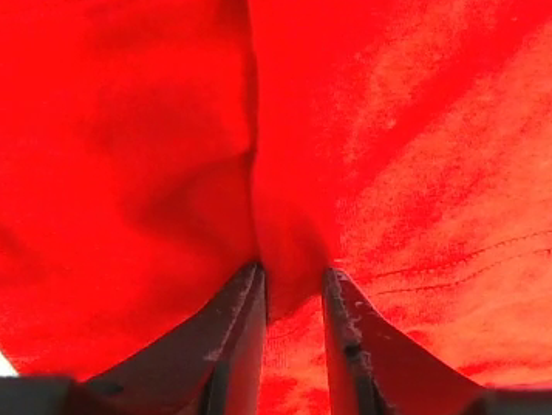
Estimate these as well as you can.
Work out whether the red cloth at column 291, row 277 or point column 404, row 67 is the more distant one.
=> The red cloth at column 291, row 277 is further away.
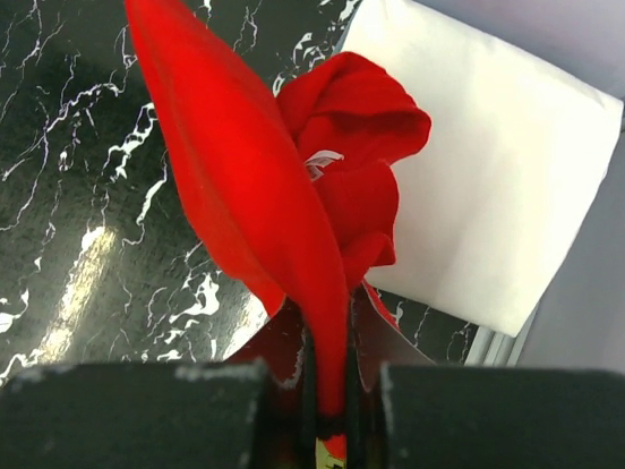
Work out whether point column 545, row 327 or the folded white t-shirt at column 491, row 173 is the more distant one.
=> Point column 545, row 327 is further away.
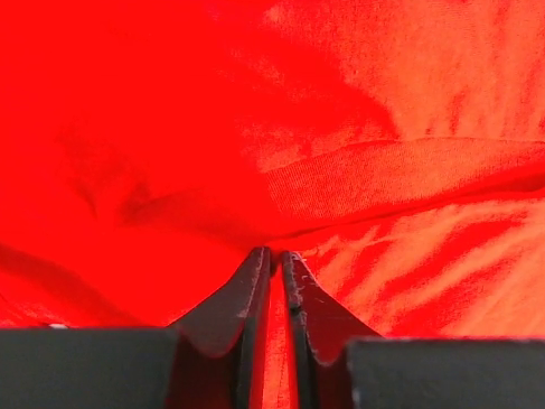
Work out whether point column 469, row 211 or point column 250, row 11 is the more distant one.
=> Point column 469, row 211 is further away.
